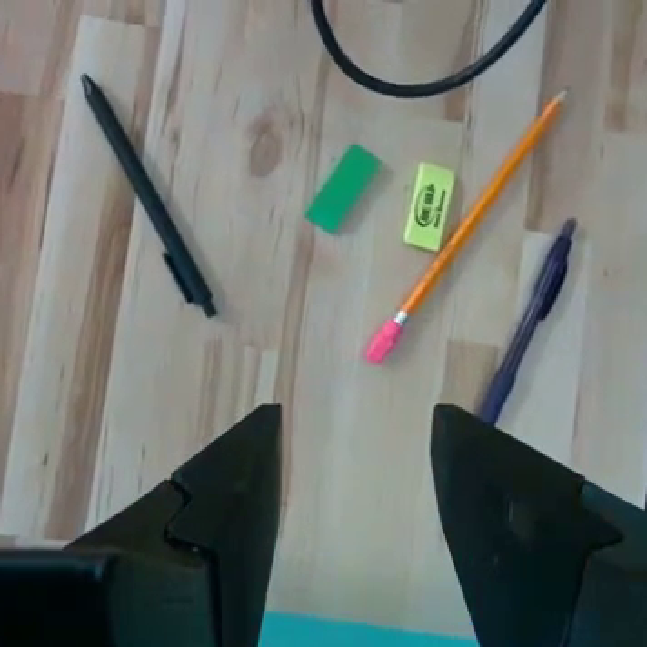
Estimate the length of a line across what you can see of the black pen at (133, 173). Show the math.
Physical size ~ 14.5 cm
Opposite edges: (82, 76), (209, 317)
Size in the image = sqrt((209 - 82)**2 + (317 - 76)**2) = 272 px
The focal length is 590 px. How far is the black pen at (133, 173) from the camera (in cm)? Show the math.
Distance = focal length * physical size / size in the image = 590 * 14.5 / 272 = 31.5 cm
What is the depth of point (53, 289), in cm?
31.0
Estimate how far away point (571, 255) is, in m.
0.347
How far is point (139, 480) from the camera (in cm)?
31.2
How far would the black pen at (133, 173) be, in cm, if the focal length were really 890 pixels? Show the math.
Distance = focal length * physical size / size in the image = 890 * 14.5 / 272 = 47.4 cm
